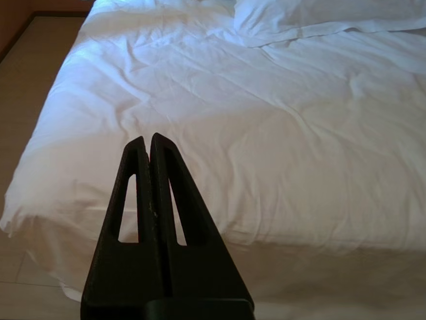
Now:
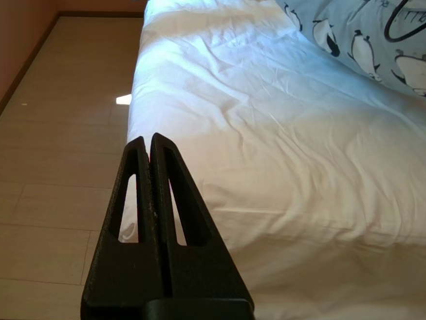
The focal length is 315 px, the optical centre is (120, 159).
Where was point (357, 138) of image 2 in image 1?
[243, 137]
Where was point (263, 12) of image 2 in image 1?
[197, 12]
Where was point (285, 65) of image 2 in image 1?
[199, 65]
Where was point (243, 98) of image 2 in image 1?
[144, 98]
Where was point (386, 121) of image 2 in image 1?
[279, 121]
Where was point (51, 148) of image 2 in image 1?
[7, 147]
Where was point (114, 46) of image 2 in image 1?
hidden
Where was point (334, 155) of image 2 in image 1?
[214, 154]
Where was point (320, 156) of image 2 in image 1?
[199, 155]
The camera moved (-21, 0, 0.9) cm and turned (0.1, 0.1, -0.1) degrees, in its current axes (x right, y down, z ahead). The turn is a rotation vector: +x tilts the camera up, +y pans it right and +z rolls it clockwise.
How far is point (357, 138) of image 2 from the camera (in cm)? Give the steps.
In image 1: (243, 137)
Lens distortion: small
With the camera's turn undone = (243, 137) rotated by (-0.1, -0.1, 0.1) degrees = (242, 138)
Disparity in x = 242 - 357 = -115 px
Pixels from centre = 242 - 120 = 122 px
Depth = (focal length · move right - pixels from centre · move ahead) / disparity = (315 · (-21) - 122 · 0.9) / (-115) = (-6615 - 109.8) / (-115) = -6724.8 / (-115) = 58.5 cm
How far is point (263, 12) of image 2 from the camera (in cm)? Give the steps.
In image 1: (197, 12)
Lens distortion: small
With the camera's turn undone = (197, 12) rotated by (-0.1, -0.1, 0.1) degrees = (197, 13)
Disparity in x = 197 - 263 = -66 px
Pixels from centre = 197 - 120 = 77 px
Depth = (focal length · move right - pixels from centre · move ahead) / disparity = (315 · (-21) - 77 · 0.9) / (-66) = (-6615 - 69.3) / (-66) = -6684.3 / (-66) = 101.3 cm
